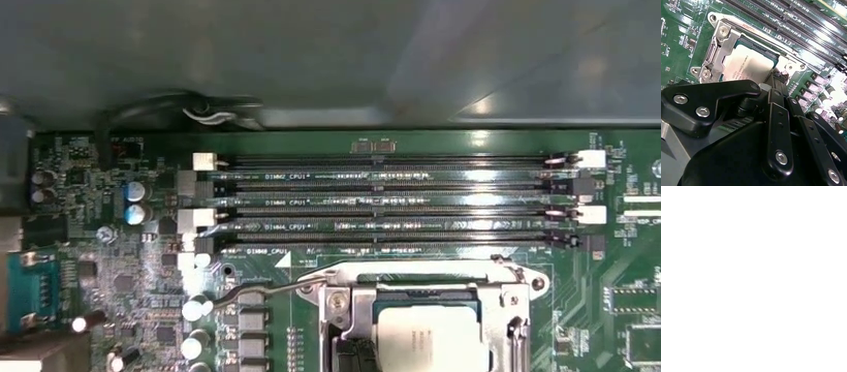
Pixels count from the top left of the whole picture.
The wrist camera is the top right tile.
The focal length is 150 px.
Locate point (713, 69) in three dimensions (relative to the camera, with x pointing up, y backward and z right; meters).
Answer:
(0.023, -0.152, -0.040)

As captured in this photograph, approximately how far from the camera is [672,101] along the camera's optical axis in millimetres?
72

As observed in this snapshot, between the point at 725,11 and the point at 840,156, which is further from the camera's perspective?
the point at 725,11

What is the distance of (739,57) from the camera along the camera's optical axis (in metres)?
0.144

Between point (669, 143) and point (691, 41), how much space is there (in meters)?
0.102

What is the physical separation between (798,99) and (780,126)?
0.093 meters

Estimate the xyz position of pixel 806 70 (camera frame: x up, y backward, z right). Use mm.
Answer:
(23, -154, 55)

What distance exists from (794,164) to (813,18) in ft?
0.387

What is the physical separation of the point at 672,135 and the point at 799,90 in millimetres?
131

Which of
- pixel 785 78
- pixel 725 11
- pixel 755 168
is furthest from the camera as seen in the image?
pixel 785 78

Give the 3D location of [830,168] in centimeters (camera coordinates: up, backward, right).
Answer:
(-3.4, -6.6, 3.4)

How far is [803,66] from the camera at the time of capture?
0.152 m

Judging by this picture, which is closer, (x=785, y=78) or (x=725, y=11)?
(x=725, y=11)

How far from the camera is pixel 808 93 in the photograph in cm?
16.0

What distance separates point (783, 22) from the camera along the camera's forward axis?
0.131 metres

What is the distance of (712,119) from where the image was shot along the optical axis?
74 mm

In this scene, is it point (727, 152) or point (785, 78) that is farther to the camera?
point (785, 78)

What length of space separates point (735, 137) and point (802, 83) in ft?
0.367

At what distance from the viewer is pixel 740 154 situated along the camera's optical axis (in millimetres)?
65

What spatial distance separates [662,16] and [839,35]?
15.7cm

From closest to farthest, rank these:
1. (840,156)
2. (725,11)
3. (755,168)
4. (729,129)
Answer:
(755,168), (840,156), (725,11), (729,129)

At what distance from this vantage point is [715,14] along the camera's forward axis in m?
0.132

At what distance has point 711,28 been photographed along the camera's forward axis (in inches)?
5.49
